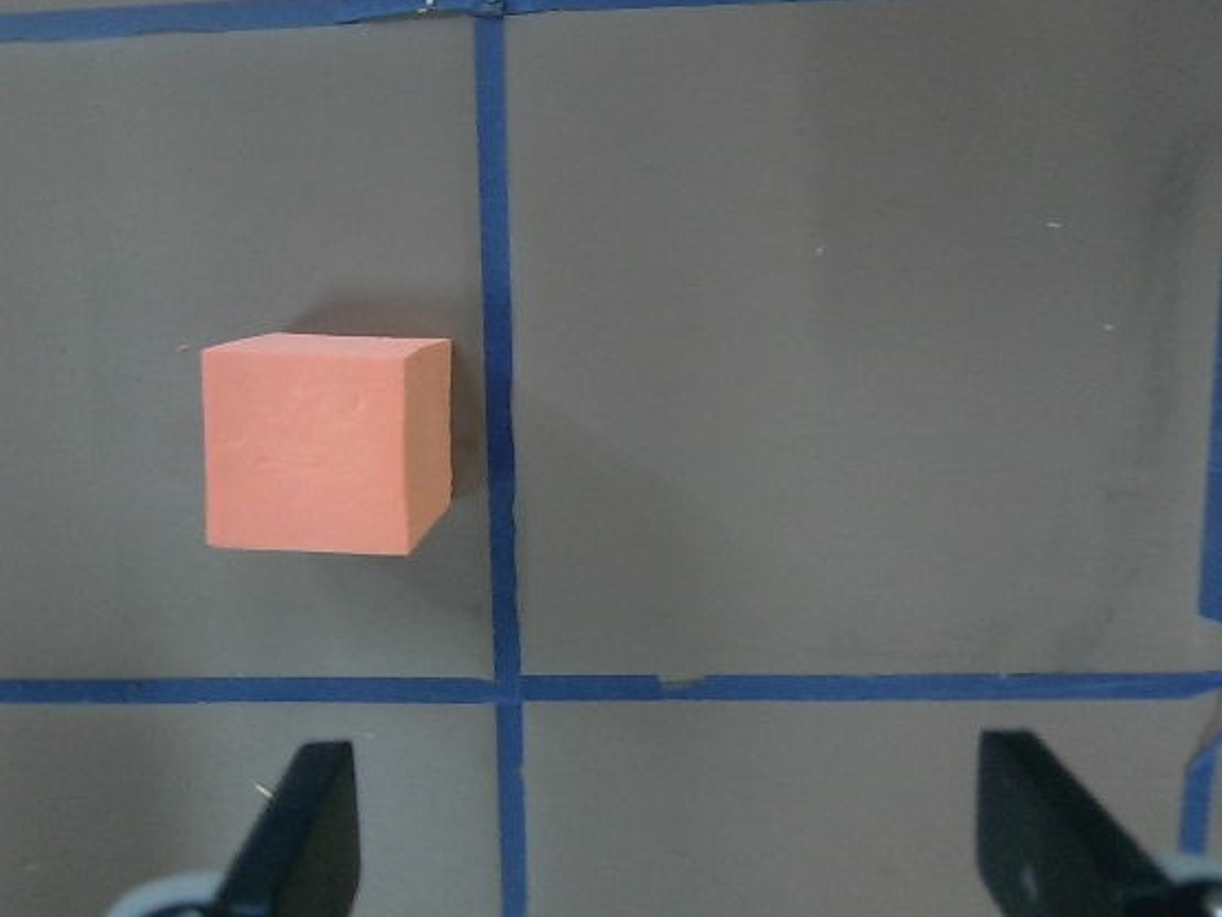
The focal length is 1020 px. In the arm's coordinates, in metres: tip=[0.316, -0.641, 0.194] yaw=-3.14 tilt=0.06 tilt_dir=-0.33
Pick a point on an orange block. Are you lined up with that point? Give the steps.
Orange block: at (324, 427)
Spot straight below the gripper: (659, 513)
Gap right in the picture ≈ -0.095 m
Gap up in the picture ≈ 0.038 m
Picture right, in the arm's axes = (cos(yaw), sin(yaw)) = (cos(-3.14), sin(-3.14)) = (-1.000, -0.002)
Picture up, in the arm's axes = (-sin(yaw), cos(yaw)) = (0.002, -1.000)
Move = gap right · picture right + gap up · picture up = -0.095 · (-1.000, -0.002) + 0.038 · (0.002, -1.000) = (0.095, -0.038) m
Goal = tip + move = (0.316, -0.641) + (0.095, -0.038) = (0.411, -0.679) m
Length of the move = √(0.095² + (-0.038)²) = 0.102 m
Lined up (within 0.02 m)? 0.102 ≥ 0.02, so no
